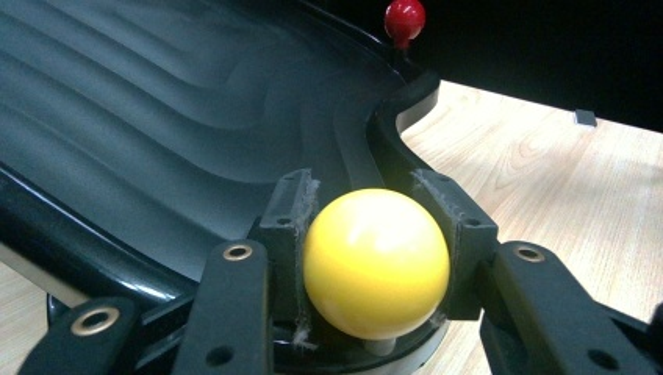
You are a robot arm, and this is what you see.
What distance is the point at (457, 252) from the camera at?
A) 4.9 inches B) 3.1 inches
B

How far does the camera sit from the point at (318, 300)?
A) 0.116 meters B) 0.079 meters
B

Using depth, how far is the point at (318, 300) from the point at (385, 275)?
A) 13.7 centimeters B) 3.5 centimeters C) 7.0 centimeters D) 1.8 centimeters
D

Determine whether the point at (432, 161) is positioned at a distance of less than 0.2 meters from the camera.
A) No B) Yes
A

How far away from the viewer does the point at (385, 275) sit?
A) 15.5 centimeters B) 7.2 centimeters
B

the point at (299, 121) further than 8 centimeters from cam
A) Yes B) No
A

